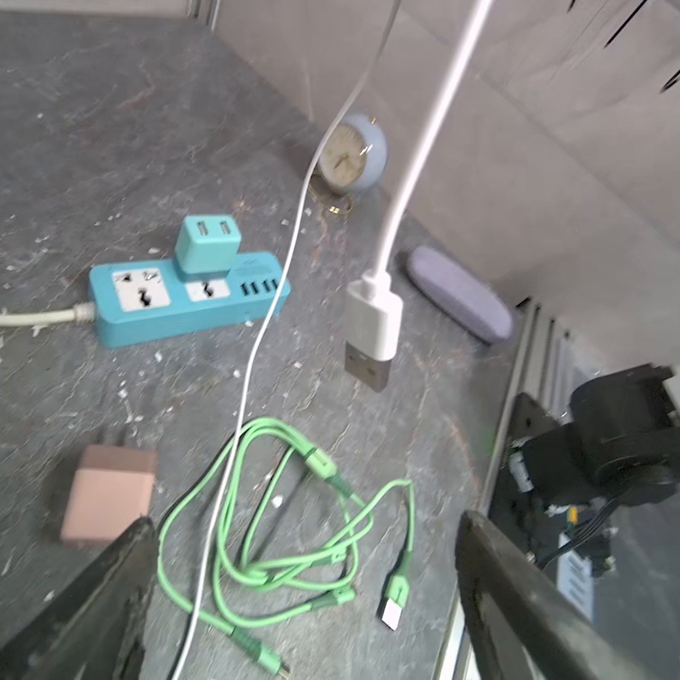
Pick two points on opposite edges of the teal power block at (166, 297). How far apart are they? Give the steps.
Real size ≈ 14.7 cm
Edge pixels: (95, 308), (278, 282)
Apparent size = √((278 − 95)² + (308 − 282)²) = 185 px
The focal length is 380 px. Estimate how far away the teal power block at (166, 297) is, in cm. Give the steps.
Depth = focal length × real size ÷ apparent size = 380 × 14.7 ÷ 185 = 30.2 cm
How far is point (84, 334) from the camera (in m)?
0.276
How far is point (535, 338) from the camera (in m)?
0.563
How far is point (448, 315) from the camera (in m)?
0.495
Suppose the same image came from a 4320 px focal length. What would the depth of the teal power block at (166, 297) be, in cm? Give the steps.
Depth = focal length × real size ÷ apparent size = 4320 × 14.7 ÷ 185 = 343.3 cm
